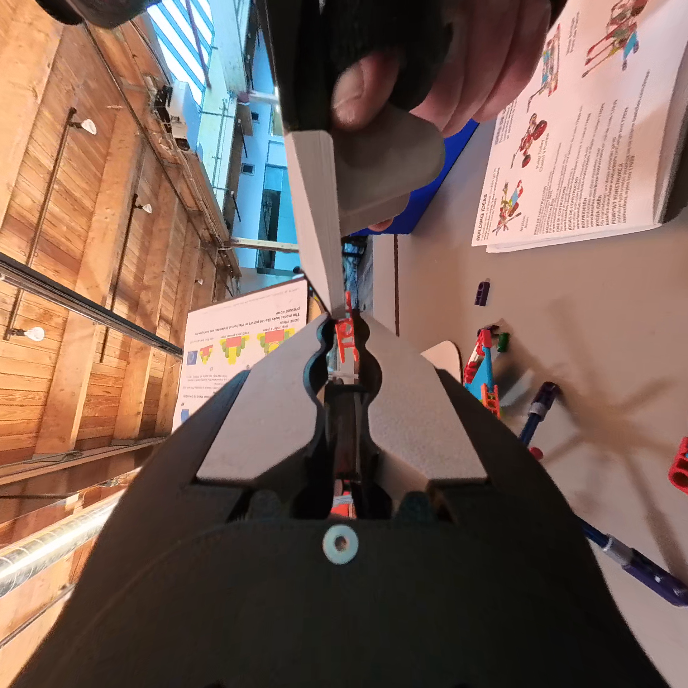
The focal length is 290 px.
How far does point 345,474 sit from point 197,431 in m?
1.427

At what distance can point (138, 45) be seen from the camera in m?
3.381

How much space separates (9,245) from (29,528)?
247.1 cm

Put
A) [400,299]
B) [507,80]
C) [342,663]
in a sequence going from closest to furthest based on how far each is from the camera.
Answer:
[342,663]
[507,80]
[400,299]

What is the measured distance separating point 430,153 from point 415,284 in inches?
14.26

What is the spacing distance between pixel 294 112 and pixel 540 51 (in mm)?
111

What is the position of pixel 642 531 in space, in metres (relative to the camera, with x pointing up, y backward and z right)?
(-0.096, -0.148, 0.153)

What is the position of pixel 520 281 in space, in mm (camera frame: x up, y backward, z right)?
(52, -241, 147)

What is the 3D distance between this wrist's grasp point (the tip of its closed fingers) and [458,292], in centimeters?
22.9

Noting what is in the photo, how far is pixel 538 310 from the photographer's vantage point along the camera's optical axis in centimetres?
22.1

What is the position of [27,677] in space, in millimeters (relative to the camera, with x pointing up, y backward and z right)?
(-46, -40, -43)

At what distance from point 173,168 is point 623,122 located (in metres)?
6.266

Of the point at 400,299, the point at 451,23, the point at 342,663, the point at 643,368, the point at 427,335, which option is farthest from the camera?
the point at 400,299

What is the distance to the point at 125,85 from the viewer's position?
12.238ft

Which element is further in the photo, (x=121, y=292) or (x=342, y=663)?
(x=121, y=292)

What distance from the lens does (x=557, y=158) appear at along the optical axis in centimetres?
19.2

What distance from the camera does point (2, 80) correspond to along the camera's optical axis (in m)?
2.201

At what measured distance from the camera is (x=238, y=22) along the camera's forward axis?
483.9 centimetres

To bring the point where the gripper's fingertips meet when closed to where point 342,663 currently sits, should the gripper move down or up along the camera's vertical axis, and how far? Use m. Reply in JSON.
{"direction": "down", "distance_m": 0.057}

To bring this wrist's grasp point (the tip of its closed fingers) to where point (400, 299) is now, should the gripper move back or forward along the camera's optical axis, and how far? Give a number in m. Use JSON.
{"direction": "forward", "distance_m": 0.369}

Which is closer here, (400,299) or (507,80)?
(507,80)

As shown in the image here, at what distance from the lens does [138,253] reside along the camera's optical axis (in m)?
4.293

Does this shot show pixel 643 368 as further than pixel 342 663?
Yes

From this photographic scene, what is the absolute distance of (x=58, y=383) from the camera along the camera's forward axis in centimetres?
293.1

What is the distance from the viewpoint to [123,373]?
13.560 feet

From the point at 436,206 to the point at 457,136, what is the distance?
0.293 feet

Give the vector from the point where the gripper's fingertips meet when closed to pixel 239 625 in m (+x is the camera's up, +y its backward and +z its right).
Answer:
(-0.055, 0.111, -0.015)
